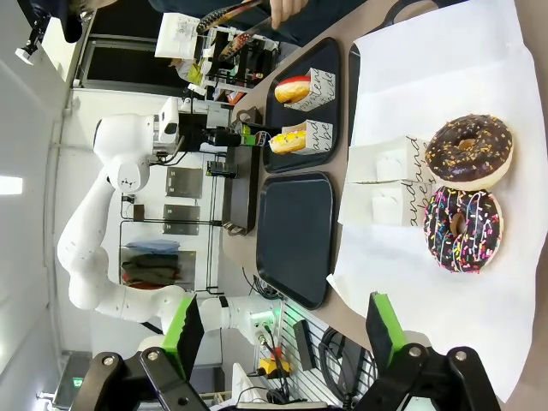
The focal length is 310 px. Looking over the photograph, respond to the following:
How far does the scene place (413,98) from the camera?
0.37 meters

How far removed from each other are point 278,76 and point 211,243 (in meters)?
3.43

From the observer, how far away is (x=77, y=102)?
3153 millimetres

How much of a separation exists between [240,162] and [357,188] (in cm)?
65.7

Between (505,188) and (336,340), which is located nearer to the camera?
(505,188)

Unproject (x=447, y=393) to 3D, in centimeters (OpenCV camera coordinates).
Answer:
(5.9, 6.2, 8.1)

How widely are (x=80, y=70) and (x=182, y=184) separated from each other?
207.3cm

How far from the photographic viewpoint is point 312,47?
614mm

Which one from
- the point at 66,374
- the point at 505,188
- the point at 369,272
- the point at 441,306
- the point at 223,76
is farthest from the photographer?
the point at 66,374

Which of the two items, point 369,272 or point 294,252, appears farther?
point 294,252

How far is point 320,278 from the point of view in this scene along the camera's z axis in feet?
1.86

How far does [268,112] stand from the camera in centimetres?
83.4

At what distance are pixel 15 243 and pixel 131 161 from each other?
9.068ft

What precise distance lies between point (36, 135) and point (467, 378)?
3.52 metres

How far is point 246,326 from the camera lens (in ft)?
3.46

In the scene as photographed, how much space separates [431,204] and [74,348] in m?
4.60

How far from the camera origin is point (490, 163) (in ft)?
0.73

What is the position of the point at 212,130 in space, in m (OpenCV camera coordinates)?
(-0.134, -0.176, 0.649)

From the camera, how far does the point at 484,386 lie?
67mm

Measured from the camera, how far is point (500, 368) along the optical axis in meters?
0.23

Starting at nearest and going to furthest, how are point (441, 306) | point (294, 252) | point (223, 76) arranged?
point (441, 306) < point (294, 252) < point (223, 76)

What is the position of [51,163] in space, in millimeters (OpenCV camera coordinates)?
(-2598, -565, 2927)

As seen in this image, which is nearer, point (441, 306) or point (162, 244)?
point (441, 306)
